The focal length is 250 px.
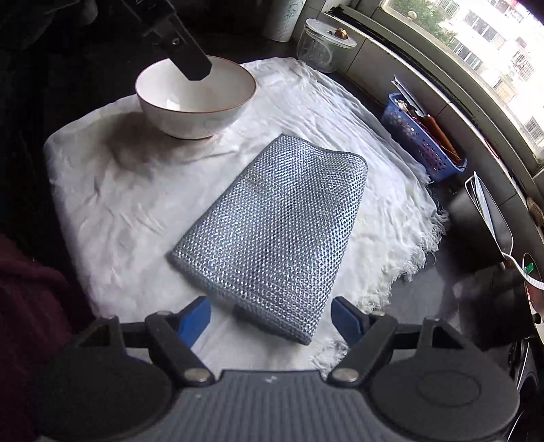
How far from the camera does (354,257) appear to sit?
0.742 feet

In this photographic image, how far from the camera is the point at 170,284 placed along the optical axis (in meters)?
0.172

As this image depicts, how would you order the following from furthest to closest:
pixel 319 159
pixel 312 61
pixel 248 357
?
pixel 312 61
pixel 319 159
pixel 248 357

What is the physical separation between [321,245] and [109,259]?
0.165m

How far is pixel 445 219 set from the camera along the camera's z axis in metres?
0.293

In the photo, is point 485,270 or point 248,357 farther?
point 485,270

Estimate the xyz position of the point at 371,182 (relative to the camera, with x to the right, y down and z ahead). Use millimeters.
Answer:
(120, -70, 283)

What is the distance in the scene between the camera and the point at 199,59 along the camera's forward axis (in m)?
0.122

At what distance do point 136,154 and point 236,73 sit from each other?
0.422 feet

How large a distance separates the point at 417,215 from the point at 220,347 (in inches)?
10.69

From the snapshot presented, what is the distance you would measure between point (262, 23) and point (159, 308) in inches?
23.31

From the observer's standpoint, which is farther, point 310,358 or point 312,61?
point 312,61

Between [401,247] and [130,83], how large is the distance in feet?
1.277

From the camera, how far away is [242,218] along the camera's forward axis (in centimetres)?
20.7

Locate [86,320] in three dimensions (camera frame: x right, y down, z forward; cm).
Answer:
(-13.2, 5.7, 13.9)

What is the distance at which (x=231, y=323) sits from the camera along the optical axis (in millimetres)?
173

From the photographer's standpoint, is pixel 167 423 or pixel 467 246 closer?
pixel 167 423

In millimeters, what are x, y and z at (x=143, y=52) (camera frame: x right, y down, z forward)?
(-209, -307, 291)

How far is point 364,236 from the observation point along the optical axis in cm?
24.2

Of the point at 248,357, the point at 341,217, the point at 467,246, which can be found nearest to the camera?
the point at 248,357

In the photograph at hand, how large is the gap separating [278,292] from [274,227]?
0.057m

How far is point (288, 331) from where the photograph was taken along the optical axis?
0.543ft

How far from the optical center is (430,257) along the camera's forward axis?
261mm
